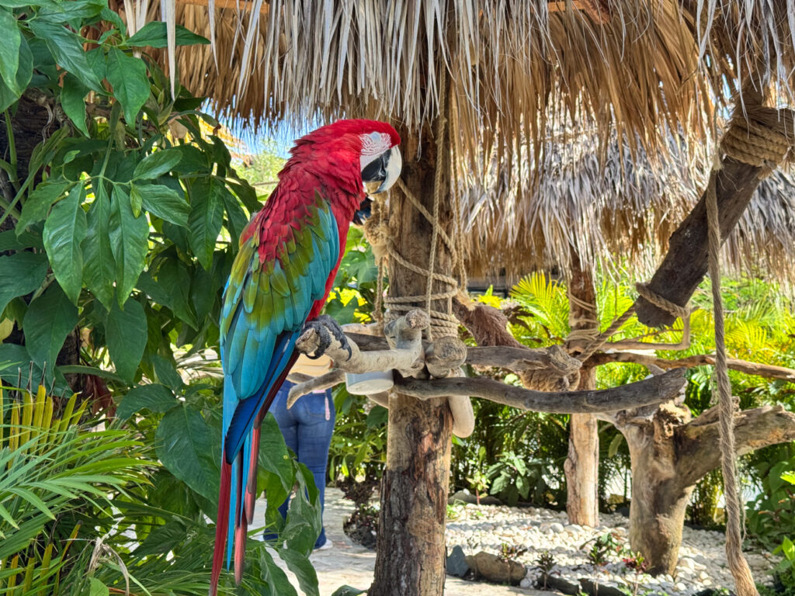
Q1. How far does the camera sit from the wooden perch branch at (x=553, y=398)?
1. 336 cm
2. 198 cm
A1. 2

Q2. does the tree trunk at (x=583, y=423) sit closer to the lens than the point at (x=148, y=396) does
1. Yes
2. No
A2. 2

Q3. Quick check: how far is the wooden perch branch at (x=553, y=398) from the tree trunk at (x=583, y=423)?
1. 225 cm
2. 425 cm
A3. 1

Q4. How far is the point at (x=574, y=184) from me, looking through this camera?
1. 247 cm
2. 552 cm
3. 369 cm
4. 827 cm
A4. 3

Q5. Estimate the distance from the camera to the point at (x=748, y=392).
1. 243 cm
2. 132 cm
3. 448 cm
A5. 3

